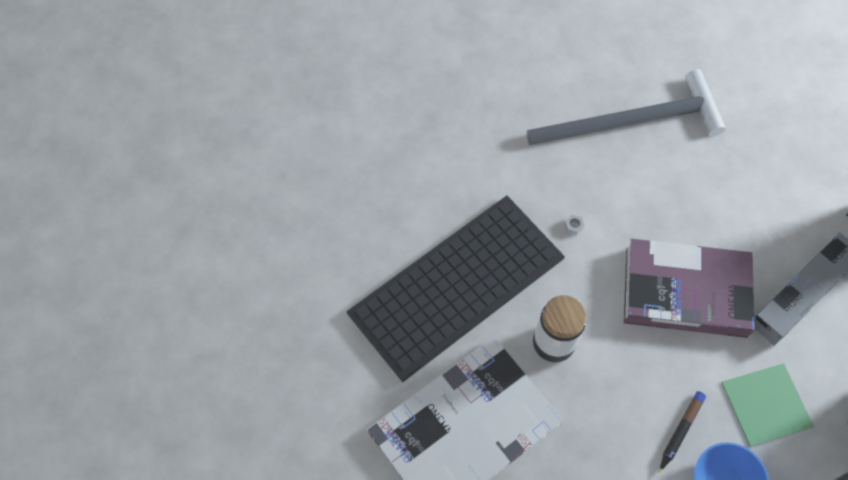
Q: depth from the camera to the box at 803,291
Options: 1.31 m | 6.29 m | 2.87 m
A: 1.31 m
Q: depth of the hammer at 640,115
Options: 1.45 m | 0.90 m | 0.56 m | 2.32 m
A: 1.45 m
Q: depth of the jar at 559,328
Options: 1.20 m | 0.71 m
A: 1.20 m
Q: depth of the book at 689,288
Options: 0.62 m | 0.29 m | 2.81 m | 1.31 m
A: 1.31 m
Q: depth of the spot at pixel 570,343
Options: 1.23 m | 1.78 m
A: 1.23 m
